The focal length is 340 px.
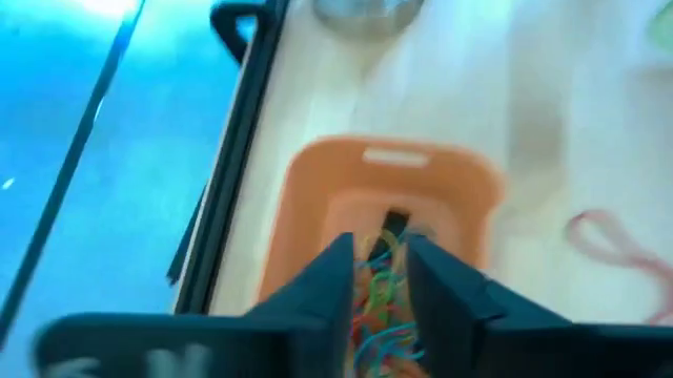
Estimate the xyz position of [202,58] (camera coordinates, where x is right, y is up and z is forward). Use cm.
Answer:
(-58.5, 57.5, 144.4)

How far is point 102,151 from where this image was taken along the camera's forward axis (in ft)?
4.490

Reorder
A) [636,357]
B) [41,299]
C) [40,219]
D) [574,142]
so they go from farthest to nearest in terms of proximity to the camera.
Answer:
[40,219] > [41,299] > [574,142] > [636,357]

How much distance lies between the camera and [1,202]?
1367 millimetres

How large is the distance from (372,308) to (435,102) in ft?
0.649

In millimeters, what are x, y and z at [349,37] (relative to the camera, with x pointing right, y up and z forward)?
(11, 167, 363)

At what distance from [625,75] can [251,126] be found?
34.7cm

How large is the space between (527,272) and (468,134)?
0.413 ft

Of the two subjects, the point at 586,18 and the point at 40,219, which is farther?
the point at 40,219

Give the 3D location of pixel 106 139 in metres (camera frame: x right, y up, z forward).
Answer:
(-0.958, 0.221, 1.387)

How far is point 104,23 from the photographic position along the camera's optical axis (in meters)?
1.614

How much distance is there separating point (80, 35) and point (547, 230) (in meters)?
2.098

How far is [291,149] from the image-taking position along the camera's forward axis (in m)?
0.331

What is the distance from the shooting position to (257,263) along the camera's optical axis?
0.300m

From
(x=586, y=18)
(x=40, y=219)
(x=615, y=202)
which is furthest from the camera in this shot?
(x=40, y=219)

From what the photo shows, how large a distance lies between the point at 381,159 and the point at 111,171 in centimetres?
142.1

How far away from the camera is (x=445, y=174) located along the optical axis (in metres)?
0.249

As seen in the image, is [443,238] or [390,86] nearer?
[443,238]

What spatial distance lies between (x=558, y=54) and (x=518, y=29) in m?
0.045

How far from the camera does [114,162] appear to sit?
4.414ft

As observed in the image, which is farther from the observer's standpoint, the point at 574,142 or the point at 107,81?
the point at 107,81

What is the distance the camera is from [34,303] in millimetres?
1204

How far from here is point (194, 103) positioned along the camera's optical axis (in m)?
1.376
